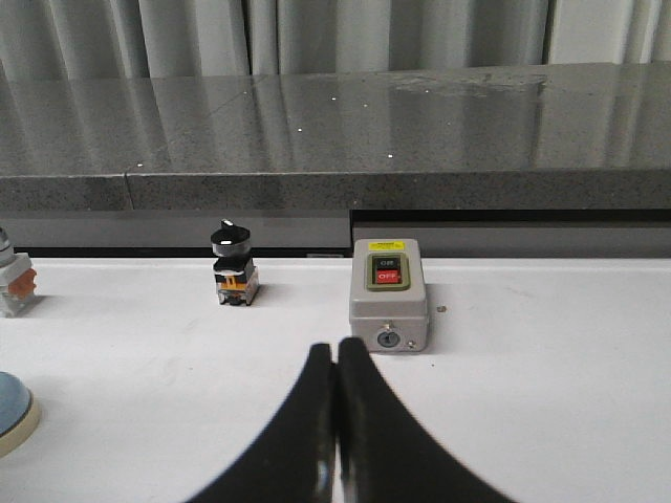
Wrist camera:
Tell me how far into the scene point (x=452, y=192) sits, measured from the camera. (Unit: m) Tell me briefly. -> Estimated at 0.482m.
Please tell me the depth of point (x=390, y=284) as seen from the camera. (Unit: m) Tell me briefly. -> Maybe 0.388m.
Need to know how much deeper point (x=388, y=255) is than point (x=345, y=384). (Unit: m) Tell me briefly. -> 0.337m behind.
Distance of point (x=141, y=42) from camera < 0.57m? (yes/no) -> no
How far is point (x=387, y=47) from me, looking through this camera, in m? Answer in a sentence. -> Its depth is about 1.040m.
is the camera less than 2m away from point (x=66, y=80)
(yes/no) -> yes
